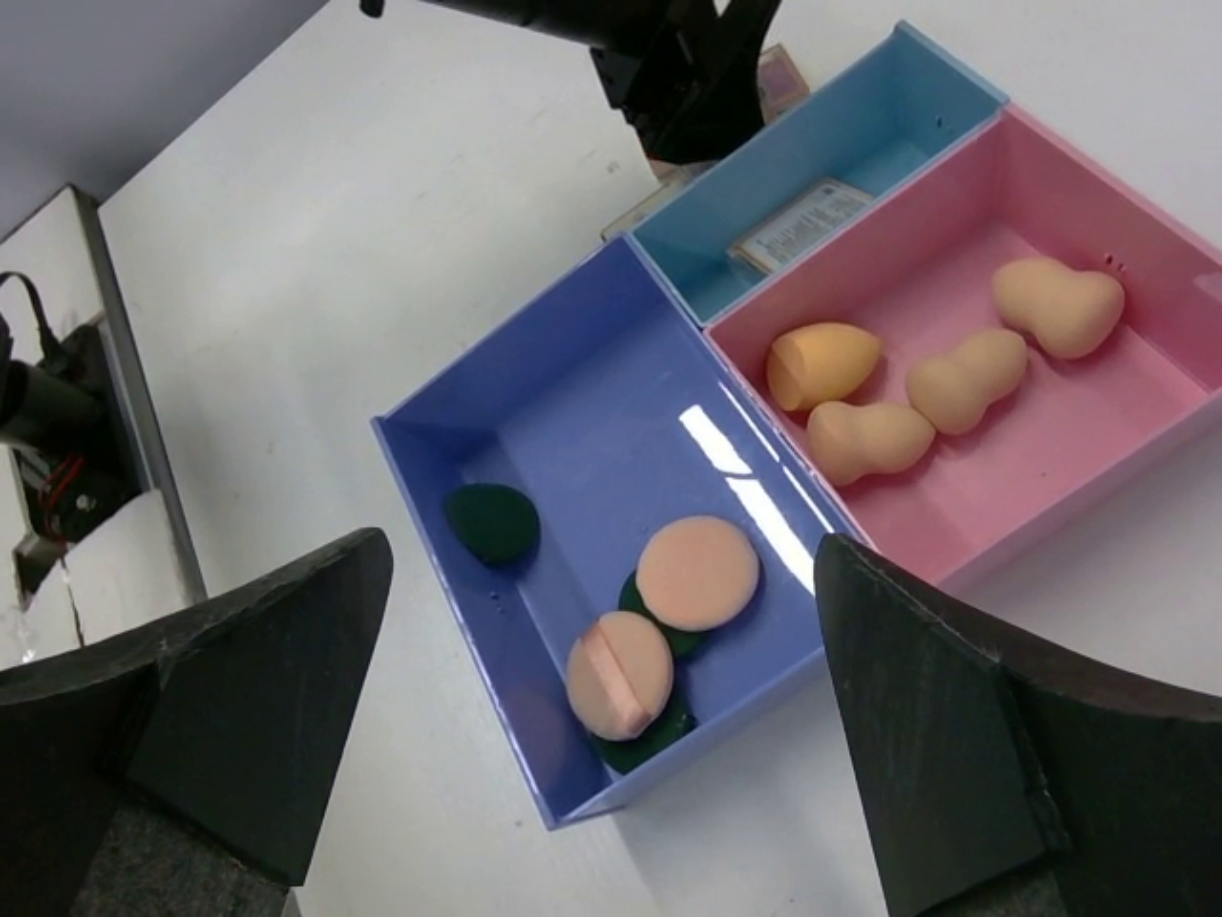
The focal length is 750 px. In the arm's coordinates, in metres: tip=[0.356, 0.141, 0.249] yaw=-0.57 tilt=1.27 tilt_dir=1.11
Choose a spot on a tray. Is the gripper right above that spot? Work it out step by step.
Tray: at (575, 423)
Going straight down, the gripper lands at: (780, 666)
Gap right in the image: about -0.108 m
Gap up in the image: about 0.139 m
Image right, in the arm's axes = (cos(yaw), sin(yaw)) = (cos(-0.57), sin(-0.57)) = (0.842, -0.540)
Image up, in the arm's axes = (-sin(yaw), cos(yaw)) = (0.540, 0.842)
Move = gap right * image right + gap up * image up = -0.108 * (0.842, -0.540) + 0.139 * (0.540, 0.842) = (-0.016, 0.175) m
Goal = tip + move = (0.356, 0.141) + (-0.016, 0.175) = (0.340, 0.316) m
Length of the move = sqrt((-0.016)^2 + 0.175^2) = 0.176 m
Lined up (within 0.02 m)? 0.176 >= 0.02, so no
